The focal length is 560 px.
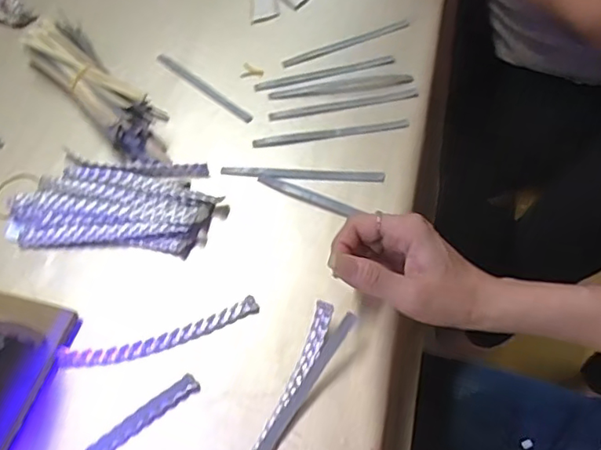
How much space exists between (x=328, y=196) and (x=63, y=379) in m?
0.25

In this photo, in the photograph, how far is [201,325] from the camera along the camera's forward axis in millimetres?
417

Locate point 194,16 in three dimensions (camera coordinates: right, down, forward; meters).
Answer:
(-0.119, -0.237, 0.632)

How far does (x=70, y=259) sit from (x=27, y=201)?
6.6cm

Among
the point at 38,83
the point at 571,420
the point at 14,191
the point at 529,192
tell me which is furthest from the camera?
the point at 529,192

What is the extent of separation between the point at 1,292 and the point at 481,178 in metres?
0.61

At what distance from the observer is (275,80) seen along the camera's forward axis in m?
0.56

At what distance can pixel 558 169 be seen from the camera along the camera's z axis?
2.424 feet

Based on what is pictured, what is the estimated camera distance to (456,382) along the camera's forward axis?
0.49 m

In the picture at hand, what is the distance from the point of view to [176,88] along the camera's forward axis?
0.58 meters

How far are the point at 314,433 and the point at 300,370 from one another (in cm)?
4.4

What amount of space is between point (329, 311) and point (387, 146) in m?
0.18

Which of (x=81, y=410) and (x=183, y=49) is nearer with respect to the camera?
(x=81, y=410)

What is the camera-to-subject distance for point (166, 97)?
57.3 centimetres

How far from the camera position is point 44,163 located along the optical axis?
0.52m

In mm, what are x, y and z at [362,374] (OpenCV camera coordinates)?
(43, 104, 388)

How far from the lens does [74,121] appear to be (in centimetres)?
53.9

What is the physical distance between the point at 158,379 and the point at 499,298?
24.4 centimetres

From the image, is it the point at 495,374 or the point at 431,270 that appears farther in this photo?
the point at 495,374

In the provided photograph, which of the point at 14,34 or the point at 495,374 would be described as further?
the point at 14,34

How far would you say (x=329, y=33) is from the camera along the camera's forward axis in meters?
0.61

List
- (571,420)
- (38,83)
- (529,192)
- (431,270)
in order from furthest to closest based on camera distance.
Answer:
(529,192)
(38,83)
(571,420)
(431,270)

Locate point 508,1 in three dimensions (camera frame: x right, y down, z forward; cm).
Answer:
(27.5, -29.6, 74.0)
